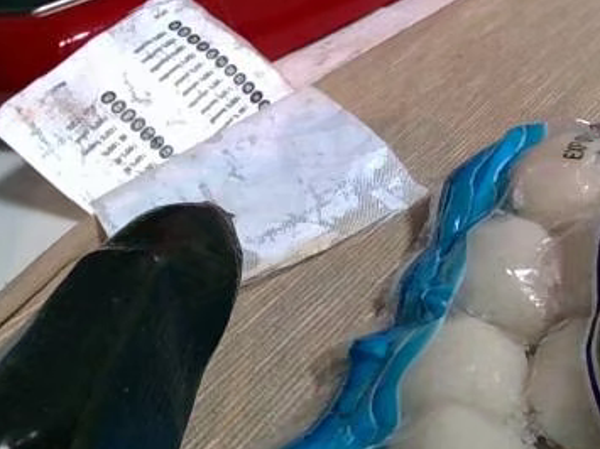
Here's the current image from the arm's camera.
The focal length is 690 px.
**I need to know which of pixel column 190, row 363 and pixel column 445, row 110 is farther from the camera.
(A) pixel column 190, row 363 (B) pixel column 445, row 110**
B

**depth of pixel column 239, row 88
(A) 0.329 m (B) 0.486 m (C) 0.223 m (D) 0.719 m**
C

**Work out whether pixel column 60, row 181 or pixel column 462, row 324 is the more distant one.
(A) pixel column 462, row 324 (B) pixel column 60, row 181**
B

